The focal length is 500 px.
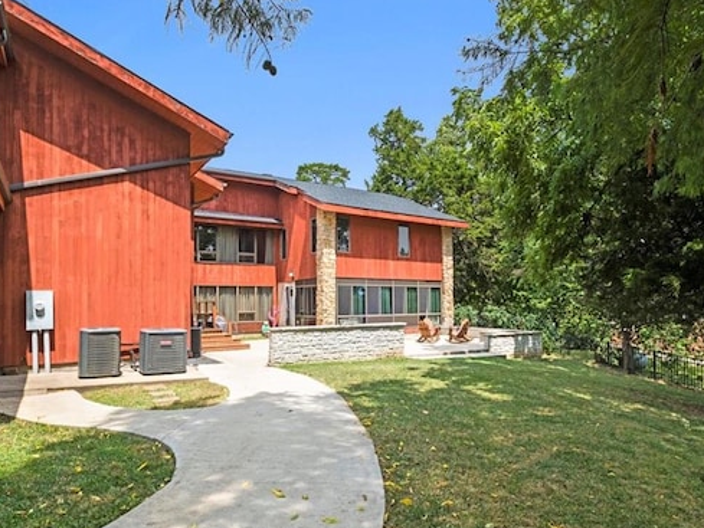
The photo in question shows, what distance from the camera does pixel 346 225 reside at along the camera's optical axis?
20.4 m

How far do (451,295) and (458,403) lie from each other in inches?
615

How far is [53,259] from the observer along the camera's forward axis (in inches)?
363

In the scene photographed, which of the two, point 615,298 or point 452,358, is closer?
point 615,298

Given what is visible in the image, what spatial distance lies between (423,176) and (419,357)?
19.9 meters

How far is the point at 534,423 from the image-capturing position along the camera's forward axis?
611 cm

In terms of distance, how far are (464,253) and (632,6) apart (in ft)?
79.0

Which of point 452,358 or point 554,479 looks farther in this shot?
point 452,358

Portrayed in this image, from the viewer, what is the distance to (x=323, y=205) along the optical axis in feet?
62.7

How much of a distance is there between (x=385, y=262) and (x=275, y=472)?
56.0 feet

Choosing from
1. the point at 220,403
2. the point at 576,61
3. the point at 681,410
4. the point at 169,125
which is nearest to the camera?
the point at 576,61

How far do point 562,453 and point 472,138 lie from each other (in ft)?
21.6

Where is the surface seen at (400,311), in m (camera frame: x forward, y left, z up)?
(21.47, -2.14, -2.07)

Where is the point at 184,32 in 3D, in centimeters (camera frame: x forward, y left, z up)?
(388, 125, 174)

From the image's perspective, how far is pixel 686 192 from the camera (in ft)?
15.3

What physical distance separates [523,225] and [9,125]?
9.47 m

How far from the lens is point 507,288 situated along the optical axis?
25.6 meters

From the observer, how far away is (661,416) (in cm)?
730

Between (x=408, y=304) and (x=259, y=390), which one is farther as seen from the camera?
(x=408, y=304)

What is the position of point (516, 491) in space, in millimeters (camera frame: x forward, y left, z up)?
(3877, -1313, -1817)

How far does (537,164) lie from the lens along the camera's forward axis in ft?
30.0

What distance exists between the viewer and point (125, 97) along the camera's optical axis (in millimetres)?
10042

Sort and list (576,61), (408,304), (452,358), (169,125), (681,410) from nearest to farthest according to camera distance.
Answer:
(576,61)
(681,410)
(169,125)
(452,358)
(408,304)
